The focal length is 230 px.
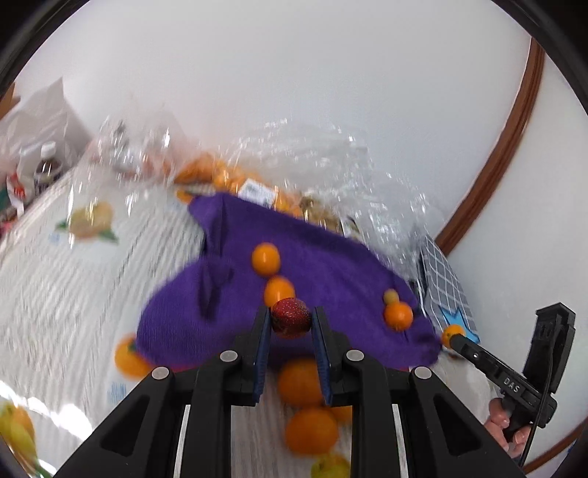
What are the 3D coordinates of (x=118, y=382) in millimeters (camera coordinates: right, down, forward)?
(-119, 87, 103)

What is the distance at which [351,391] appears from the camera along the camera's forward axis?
62mm

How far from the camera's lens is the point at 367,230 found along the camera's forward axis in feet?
1.32

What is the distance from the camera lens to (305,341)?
0.17 meters

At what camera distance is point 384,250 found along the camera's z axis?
40.0 centimetres

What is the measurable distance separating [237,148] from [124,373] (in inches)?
14.50

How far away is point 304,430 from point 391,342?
0.19 metres

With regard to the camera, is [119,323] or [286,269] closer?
[119,323]

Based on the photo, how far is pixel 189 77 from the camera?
0.29 metres

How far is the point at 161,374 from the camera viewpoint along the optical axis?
6.0 centimetres

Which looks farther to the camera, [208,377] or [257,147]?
[257,147]

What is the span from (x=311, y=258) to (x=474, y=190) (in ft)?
2.19

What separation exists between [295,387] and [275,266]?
13.3cm

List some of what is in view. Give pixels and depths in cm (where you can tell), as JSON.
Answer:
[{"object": "small yellowish fruit", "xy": [391, 295], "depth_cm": 33.2}, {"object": "purple cloth", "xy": [312, 254], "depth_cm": 34.3}, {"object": "bottle", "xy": [47, 166]}, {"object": "red strawberry", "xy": [291, 318], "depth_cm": 11.2}]

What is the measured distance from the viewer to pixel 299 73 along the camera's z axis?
33.2 centimetres

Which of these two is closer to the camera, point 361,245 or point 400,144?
point 361,245

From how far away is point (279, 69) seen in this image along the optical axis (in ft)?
1.05

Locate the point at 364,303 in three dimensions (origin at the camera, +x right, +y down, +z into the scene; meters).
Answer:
(0.106, 0.068, 0.309)
